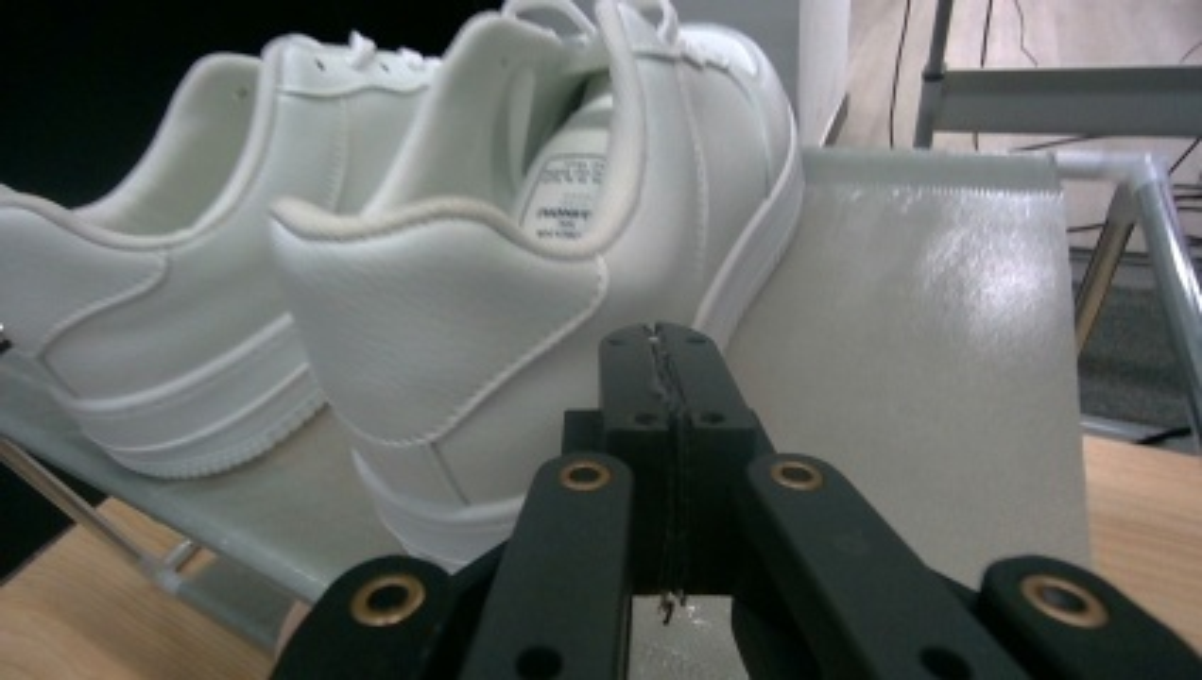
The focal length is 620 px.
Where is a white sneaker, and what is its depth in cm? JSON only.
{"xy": [148, 321], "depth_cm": 17.5}
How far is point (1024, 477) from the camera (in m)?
0.15
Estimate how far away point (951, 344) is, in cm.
19.2
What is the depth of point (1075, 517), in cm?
14.4
